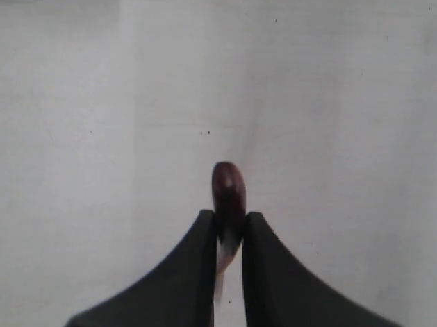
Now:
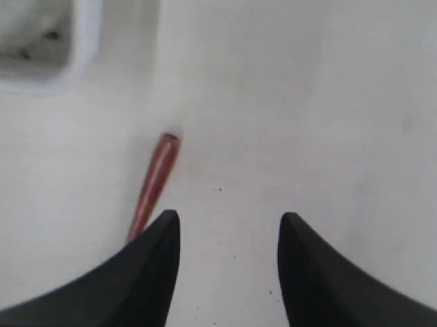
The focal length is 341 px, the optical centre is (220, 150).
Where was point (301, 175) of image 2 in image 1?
[305, 119]
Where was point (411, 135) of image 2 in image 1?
[433, 66]
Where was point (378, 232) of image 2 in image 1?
[402, 182]
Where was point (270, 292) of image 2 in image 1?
hidden
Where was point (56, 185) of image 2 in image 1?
[36, 141]
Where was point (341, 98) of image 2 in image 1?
[345, 25]
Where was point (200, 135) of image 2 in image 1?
[186, 79]
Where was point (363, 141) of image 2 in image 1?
[376, 76]
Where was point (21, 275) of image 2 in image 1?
[11, 242]
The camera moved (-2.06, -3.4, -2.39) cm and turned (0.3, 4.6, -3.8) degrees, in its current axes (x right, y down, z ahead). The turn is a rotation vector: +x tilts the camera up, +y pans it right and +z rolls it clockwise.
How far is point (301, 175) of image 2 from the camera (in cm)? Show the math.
Match in image 1: (305, 119)
Lens distortion: small
Without the rotation = (305, 119) rotated by (-0.3, -4.6, 3.8) degrees = (278, 126)
Shift in y = 126 - 175 = -49 px
Pixels from centre = 126 - 150 = -24 px
Depth = (focal length · move down - pixels from centre · move ahead) / shift = (341 · (-3.4) - (-24) · (-2.39)) / (-49) = (-1159.4 - 57.36) / (-49) = -1216.76 / (-49) = 24.8 cm
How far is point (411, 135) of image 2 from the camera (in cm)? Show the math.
Match in image 1: (433, 66)
Lens distortion: small
Without the rotation = (433, 66) rotated by (-0.3, -4.6, 3.8) degrees = (401, 84)
Shift in y = 84 - 135 = -51 px
Pixels from centre = 84 - 150 = -66 px
Depth = (focal length · move down - pixels from centre · move ahead) / shift = (341 · (-3.4) - (-66) · (-2.39)) / (-51) = (-1159.4 - 157.74) / (-51) = -1317.14 / (-51) = 25.8 cm
